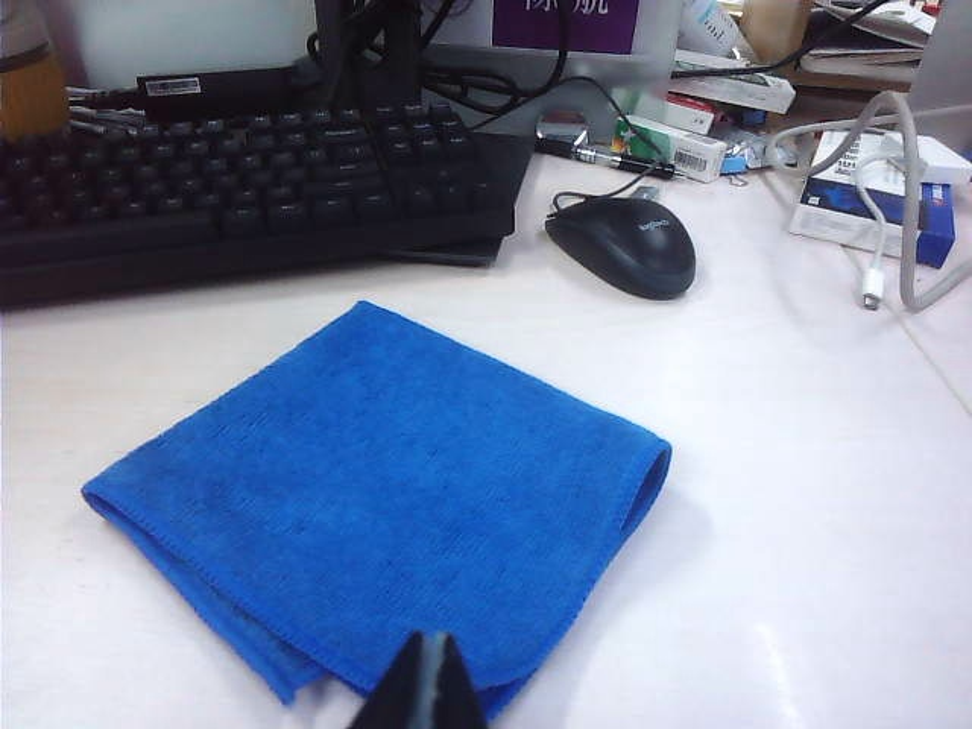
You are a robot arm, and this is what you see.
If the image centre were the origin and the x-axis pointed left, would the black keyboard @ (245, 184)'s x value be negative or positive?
Positive
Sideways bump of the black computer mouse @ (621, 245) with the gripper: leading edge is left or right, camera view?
Right
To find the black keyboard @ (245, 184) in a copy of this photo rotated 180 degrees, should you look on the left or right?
Right
